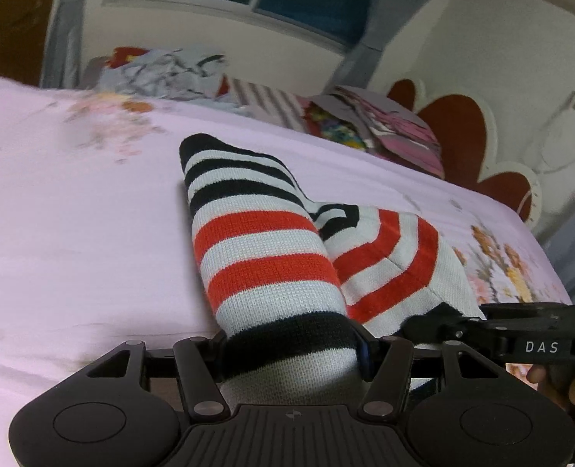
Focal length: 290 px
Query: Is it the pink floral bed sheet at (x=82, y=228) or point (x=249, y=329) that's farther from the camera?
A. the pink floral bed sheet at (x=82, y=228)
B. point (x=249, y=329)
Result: A
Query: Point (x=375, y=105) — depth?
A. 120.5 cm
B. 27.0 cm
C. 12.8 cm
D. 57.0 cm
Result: A
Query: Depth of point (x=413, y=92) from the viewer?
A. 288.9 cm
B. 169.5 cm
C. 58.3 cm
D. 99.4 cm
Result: B
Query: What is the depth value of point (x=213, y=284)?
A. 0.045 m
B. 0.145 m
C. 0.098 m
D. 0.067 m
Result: B
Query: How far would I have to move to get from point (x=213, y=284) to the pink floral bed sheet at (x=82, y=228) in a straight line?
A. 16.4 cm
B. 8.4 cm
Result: A
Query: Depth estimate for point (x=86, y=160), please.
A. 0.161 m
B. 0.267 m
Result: B
